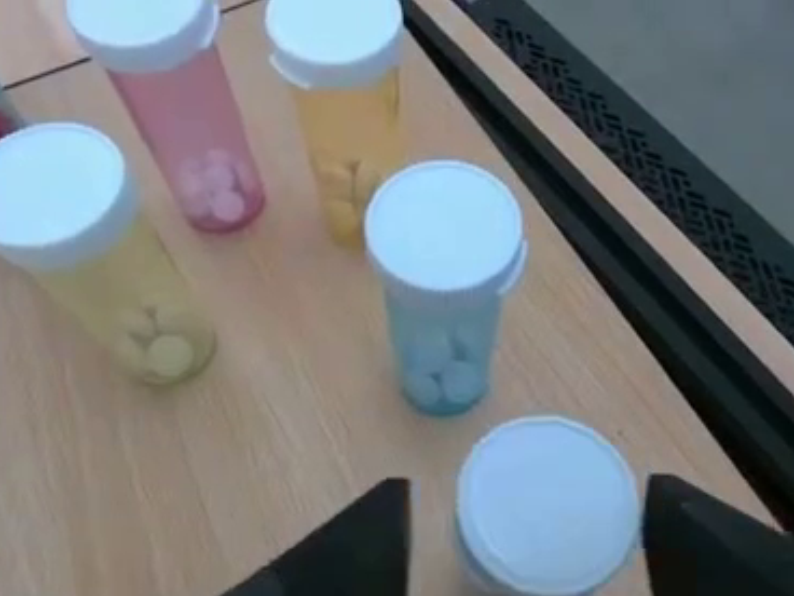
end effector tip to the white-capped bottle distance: 1 centimetre.
